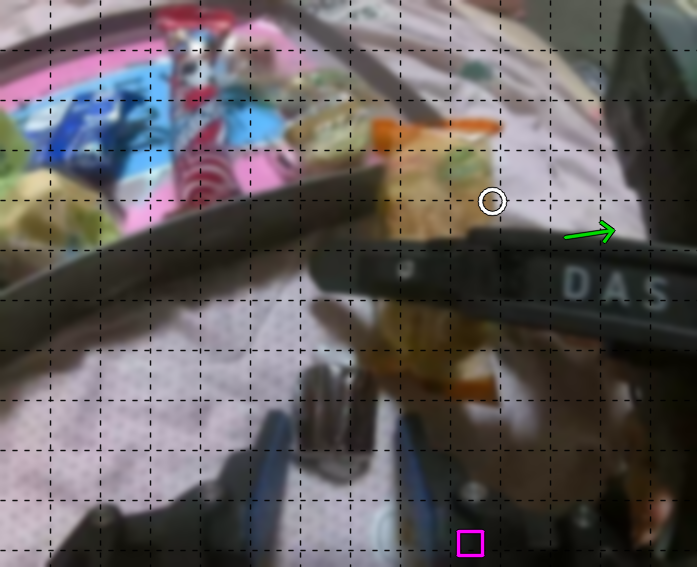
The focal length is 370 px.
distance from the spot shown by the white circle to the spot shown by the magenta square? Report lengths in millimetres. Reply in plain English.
Between the spot shown by the white circle and the spot shown by the magenta square, the distance is 101 millimeters.

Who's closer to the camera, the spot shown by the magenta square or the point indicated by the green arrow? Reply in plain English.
Of the spot shown by the magenta square and the point indicated by the green arrow, the shallower in depth is the spot shown by the magenta square.

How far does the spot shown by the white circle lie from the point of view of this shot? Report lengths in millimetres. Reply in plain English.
From where the picture was taken, the spot shown by the white circle is about 115 millimeters away.

